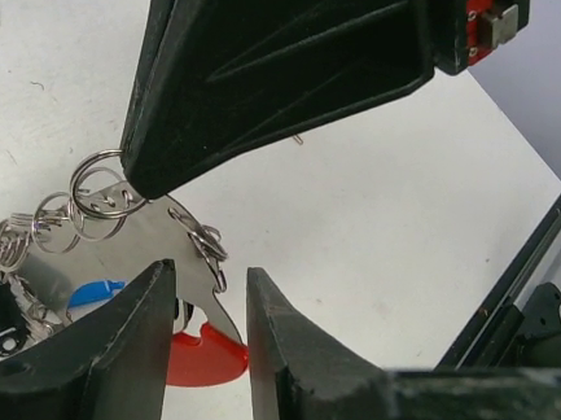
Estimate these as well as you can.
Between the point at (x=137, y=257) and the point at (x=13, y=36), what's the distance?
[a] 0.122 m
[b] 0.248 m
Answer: [b] 0.248 m
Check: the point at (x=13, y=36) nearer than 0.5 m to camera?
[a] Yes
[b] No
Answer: [a] Yes
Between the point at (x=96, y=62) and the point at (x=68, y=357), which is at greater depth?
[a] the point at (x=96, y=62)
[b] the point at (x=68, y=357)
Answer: [a] the point at (x=96, y=62)
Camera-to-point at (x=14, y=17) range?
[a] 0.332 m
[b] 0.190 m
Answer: [a] 0.332 m
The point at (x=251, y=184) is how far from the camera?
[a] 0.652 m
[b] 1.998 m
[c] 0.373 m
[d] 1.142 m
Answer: [c] 0.373 m
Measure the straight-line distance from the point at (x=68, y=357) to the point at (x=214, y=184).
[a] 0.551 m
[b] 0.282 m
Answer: [b] 0.282 m
